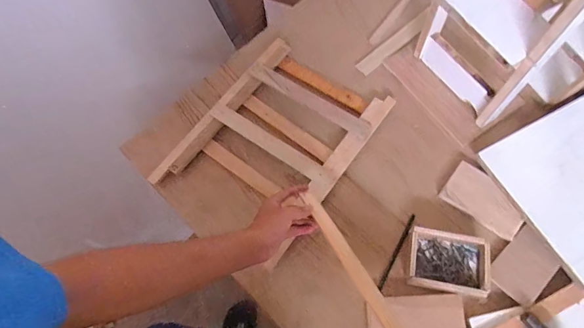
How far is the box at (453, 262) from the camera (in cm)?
64.2
